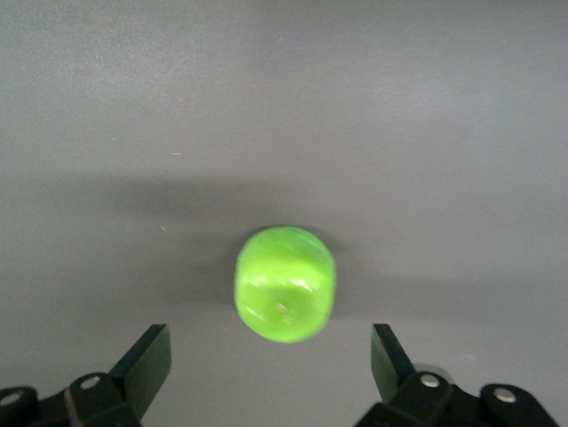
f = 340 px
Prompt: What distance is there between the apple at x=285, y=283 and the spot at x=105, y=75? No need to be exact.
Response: Roughly 20 centimetres

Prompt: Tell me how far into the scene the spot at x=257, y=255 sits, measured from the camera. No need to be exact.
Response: Roughly 23 centimetres

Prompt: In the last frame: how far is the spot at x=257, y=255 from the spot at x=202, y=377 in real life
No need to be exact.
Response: Roughly 16 centimetres

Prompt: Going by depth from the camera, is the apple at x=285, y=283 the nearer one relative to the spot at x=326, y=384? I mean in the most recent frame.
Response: Yes

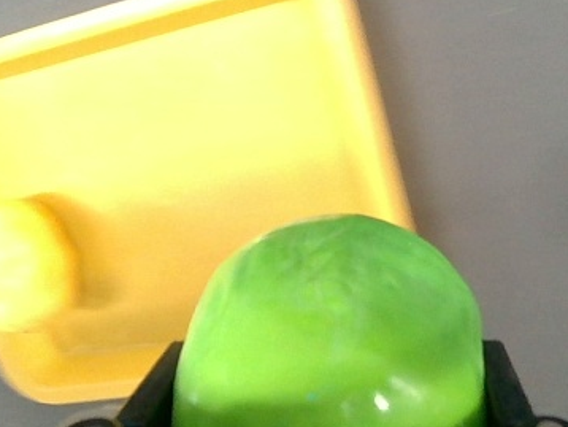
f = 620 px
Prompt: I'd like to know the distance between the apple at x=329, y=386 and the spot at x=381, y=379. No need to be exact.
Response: Roughly 1 centimetre

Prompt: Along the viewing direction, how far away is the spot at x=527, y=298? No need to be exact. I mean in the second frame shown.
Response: Roughly 38 centimetres

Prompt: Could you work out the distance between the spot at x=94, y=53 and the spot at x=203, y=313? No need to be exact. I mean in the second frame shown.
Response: Roughly 30 centimetres

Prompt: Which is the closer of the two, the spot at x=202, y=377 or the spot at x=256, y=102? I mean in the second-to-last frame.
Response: The spot at x=256, y=102

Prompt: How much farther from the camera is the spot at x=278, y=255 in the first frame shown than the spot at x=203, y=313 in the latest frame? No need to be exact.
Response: 8 centimetres

